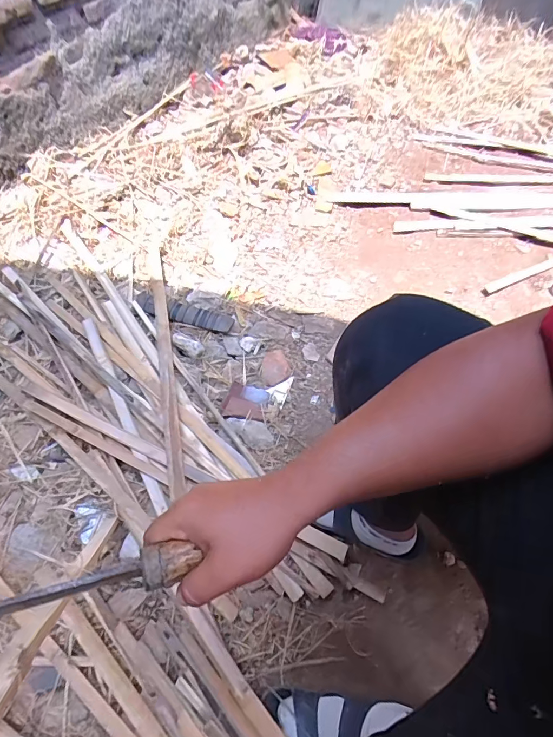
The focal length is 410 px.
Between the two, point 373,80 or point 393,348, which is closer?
point 393,348

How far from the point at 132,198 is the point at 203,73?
83.0 centimetres

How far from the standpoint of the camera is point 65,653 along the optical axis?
23.61 inches

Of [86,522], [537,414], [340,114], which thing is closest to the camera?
[537,414]

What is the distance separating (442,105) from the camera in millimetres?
1588

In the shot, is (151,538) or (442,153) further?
(442,153)

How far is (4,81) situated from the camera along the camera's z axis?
46.43 inches

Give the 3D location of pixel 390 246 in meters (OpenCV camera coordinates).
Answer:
(0.315, -0.336, 1.119)

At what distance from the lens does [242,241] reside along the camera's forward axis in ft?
3.553

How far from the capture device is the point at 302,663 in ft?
2.017

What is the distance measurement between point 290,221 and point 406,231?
32.5cm

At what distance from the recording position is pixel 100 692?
578mm

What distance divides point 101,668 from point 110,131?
1588mm

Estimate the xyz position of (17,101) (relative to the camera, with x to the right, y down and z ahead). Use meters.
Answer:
(-0.776, -0.798, 1.214)

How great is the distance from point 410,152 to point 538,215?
463 millimetres

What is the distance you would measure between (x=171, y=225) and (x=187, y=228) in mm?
47

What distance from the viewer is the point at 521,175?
1290 millimetres

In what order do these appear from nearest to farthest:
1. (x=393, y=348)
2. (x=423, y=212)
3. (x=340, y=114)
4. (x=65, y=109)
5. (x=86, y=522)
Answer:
(x=393, y=348) → (x=86, y=522) → (x=423, y=212) → (x=65, y=109) → (x=340, y=114)

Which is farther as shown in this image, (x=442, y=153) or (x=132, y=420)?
(x=442, y=153)

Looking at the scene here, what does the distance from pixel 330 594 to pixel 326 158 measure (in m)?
1.225

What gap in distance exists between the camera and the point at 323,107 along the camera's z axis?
4.835 ft

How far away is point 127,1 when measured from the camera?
4.436 feet

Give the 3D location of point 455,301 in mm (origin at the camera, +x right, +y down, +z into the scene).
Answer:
(446, -168, 1012)
